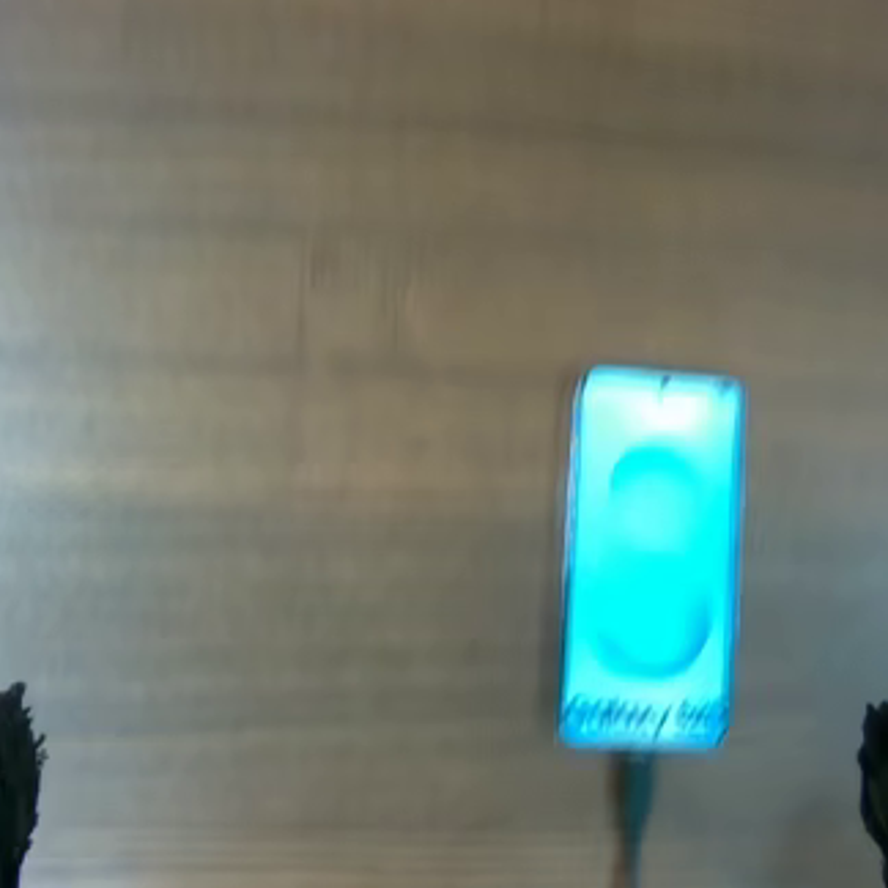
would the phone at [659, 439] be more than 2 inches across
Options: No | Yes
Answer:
Yes
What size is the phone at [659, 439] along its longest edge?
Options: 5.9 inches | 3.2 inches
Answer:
5.9 inches
